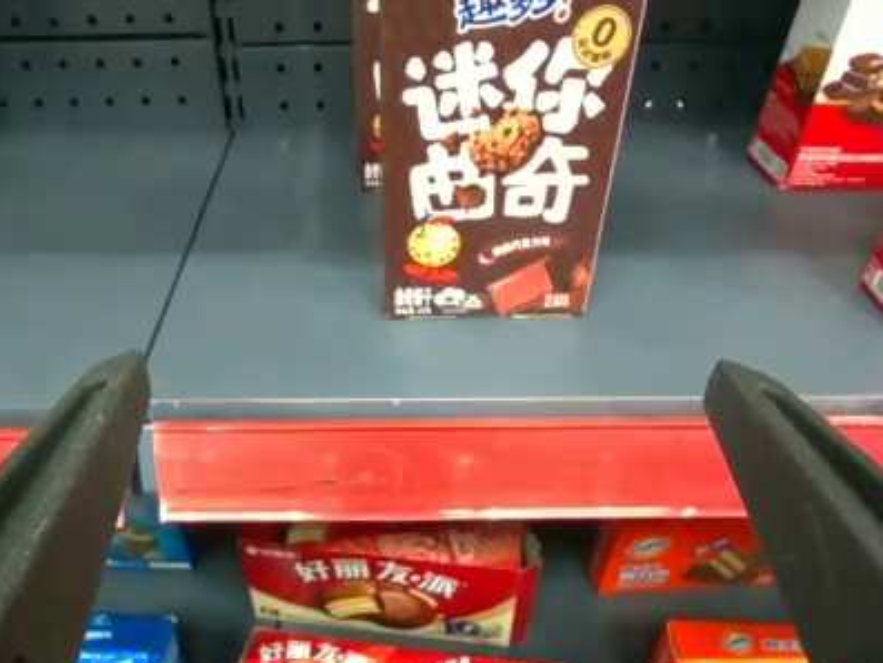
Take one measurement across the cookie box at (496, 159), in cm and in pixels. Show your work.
Physical span: about 8.9 cm
Edge pixels: (383, 159), (614, 159)
Span in the image = 614 - 383 = 231 px
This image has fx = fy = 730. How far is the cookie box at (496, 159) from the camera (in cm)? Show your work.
Depth = focal length * physical span / span in the image = 730 * 8.9 / 231 = 28.1 cm
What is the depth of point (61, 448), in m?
0.098
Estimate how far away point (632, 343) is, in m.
0.316
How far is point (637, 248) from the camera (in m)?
0.377
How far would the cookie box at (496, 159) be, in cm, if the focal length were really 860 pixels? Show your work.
Depth = focal length * physical span / span in the image = 860 * 8.9 / 231 = 33.1 cm
